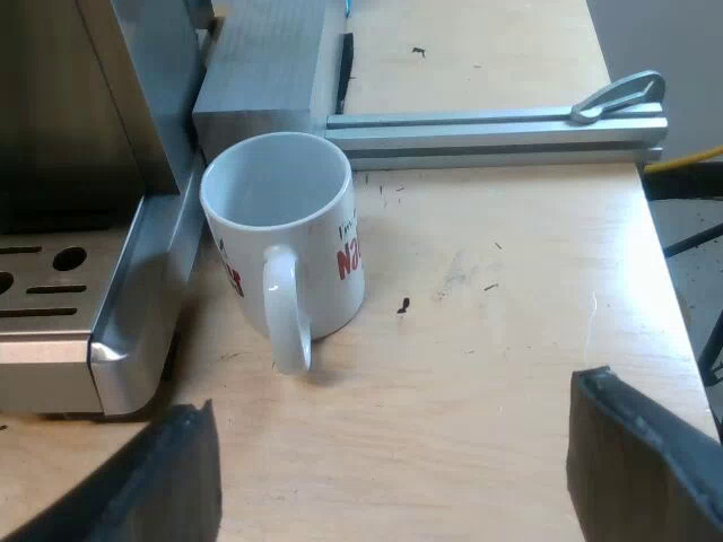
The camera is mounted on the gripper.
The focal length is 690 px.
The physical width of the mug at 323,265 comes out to 8 centimeters.
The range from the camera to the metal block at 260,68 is 47 centimeters.
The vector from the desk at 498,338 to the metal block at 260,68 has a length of 24 centimeters.
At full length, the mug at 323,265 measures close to 12 centimeters.
